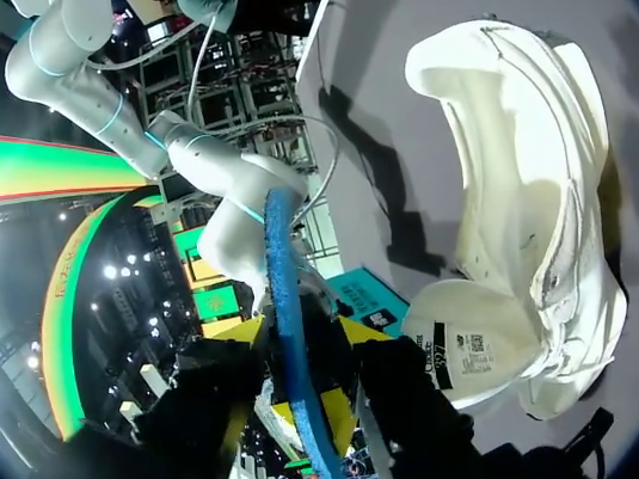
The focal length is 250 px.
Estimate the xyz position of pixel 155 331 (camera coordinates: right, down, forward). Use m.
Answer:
(-4.255, 2.485, 5.321)

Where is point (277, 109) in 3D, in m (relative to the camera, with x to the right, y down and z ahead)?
(-0.377, -1.182, 2.066)

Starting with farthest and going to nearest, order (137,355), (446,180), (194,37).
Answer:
1. (137,355)
2. (194,37)
3. (446,180)

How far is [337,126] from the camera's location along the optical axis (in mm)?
549

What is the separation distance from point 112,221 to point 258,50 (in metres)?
4.933

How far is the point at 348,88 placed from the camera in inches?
16.49

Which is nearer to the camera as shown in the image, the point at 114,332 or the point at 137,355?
the point at 114,332

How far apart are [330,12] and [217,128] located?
203.3 centimetres

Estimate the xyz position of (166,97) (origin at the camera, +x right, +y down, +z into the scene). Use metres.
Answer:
(-1.410, -1.295, 1.747)

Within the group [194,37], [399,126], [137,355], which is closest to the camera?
[399,126]

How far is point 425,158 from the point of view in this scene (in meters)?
0.284

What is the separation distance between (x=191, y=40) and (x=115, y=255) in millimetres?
5068

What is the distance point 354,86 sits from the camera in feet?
1.292

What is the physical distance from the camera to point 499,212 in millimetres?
133

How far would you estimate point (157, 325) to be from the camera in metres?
5.471

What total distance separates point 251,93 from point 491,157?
7.580ft

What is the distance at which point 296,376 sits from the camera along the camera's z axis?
0.087 m

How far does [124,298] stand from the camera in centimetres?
450.7

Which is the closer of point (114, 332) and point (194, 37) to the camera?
point (194, 37)

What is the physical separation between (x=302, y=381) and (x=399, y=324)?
1.220ft

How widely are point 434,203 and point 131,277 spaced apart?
6732 millimetres

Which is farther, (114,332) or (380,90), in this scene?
(114,332)

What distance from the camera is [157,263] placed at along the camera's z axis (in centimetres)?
588.6
